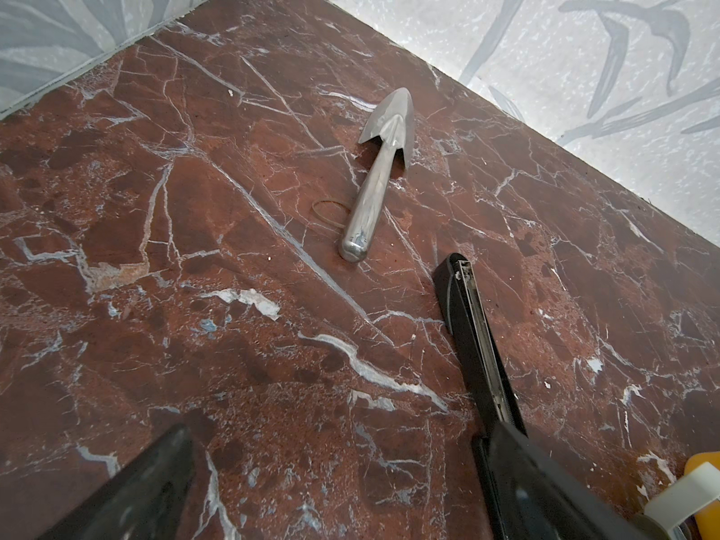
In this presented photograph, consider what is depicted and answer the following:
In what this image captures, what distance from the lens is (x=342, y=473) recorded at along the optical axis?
192mm

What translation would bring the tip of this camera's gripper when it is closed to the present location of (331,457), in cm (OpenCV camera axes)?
(-1.2, 6.2, 9.9)

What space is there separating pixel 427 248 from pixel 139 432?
0.861ft

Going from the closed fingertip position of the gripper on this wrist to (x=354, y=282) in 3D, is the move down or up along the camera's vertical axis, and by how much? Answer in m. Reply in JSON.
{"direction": "up", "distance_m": 0.040}

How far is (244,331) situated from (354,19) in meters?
0.49

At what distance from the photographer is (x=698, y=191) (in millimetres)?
574

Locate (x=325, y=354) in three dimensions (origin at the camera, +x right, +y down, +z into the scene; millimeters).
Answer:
(-26, 58, 221)

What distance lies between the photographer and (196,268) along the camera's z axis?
21.1 centimetres

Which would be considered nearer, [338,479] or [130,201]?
[338,479]

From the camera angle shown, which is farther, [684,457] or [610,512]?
[684,457]

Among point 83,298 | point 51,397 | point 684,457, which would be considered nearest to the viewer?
point 51,397

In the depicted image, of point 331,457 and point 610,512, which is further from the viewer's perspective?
point 331,457

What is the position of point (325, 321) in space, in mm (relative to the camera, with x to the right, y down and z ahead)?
(-27, 37, 232)

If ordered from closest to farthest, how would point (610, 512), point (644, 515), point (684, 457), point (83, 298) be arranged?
point (610, 512) < point (83, 298) < point (644, 515) < point (684, 457)

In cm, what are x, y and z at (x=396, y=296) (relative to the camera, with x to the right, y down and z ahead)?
(3.1, 2.2, 26.9)

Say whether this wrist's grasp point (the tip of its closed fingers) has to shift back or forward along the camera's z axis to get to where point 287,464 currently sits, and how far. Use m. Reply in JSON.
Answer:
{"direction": "forward", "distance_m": 0.088}

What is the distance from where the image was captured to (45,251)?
0.586 feet

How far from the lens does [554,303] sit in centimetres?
34.6

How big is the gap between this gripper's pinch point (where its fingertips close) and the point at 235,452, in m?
0.12

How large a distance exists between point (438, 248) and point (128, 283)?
0.869 ft

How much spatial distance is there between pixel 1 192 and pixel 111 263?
8.3cm

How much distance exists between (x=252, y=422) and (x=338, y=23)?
50.6 centimetres

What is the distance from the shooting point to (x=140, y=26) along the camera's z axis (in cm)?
34.5

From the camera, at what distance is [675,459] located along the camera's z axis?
31.1 cm

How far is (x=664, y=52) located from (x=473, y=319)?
0.51 metres

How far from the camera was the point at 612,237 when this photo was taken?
46.3cm

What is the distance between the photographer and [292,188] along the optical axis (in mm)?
276
